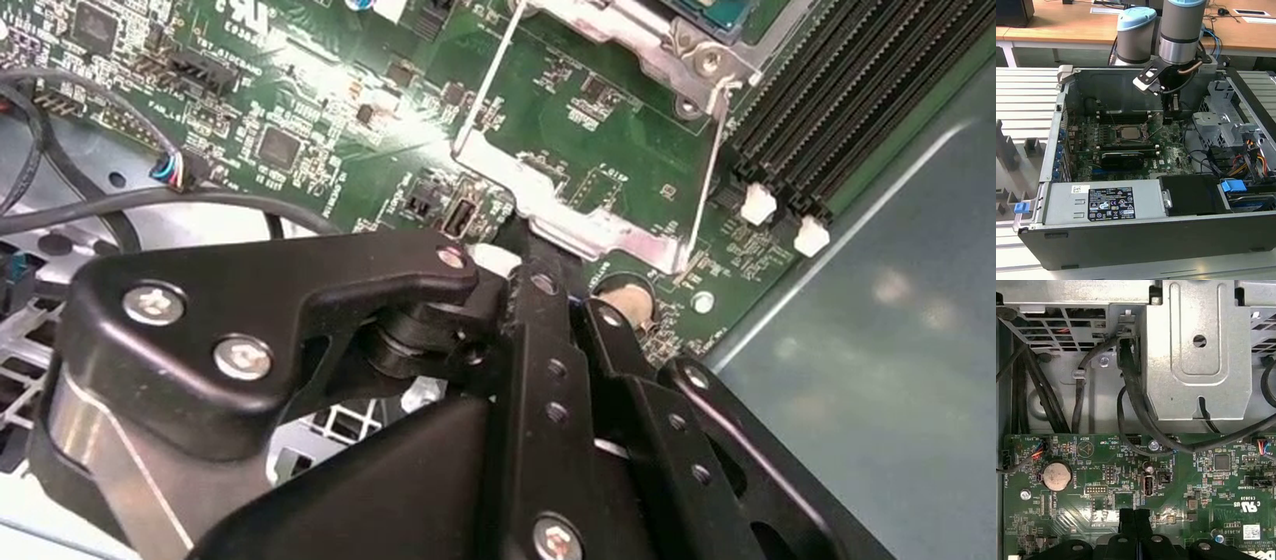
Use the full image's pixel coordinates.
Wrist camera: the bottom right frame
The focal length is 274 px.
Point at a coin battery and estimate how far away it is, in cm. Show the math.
Position in the image: (1056, 476)
Edges: (1046, 486), (1067, 465)
Span in pixels = √((1067 - 1046)² + (486 - 465)²) = 30 px
True span ≈ 2.2 cm
Distance = focal length · true span / span in pixels = 274 · 2.2 / 30 = 20.1 cm
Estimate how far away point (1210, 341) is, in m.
0.12
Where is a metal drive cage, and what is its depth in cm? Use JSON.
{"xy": [1198, 377], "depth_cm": 12.2}
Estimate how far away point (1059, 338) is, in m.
0.18
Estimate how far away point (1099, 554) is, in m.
0.10
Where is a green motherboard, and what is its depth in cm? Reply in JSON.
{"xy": [1229, 484], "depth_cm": 20.4}
